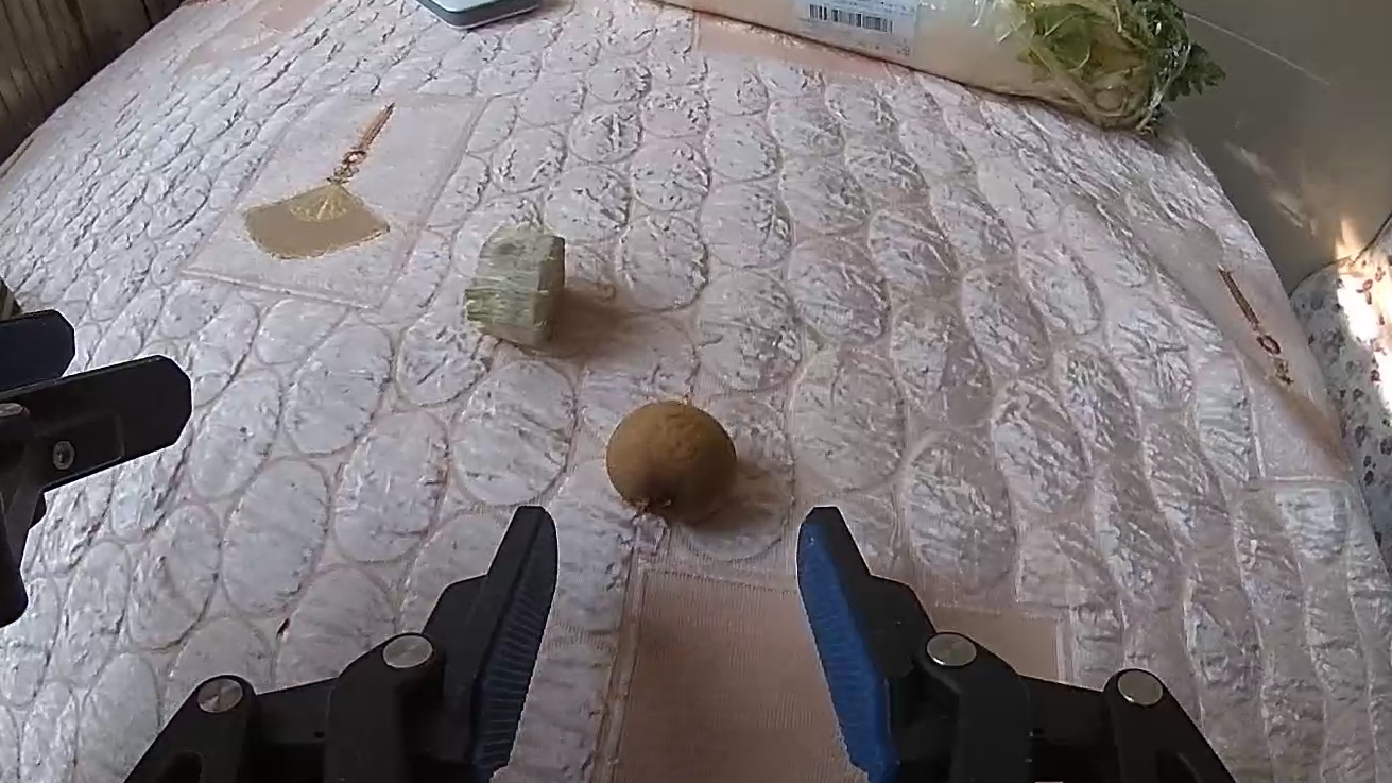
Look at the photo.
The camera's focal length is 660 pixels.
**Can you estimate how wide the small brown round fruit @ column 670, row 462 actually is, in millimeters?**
Around 28 millimeters

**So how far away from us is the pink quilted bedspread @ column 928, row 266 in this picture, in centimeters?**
Around 20.0 centimeters

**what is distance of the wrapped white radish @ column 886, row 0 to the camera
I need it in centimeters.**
Around 25.7 centimeters

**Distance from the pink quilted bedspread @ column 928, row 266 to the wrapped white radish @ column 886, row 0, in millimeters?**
Around 148 millimeters

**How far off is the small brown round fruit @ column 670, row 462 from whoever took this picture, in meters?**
Around 0.137 meters

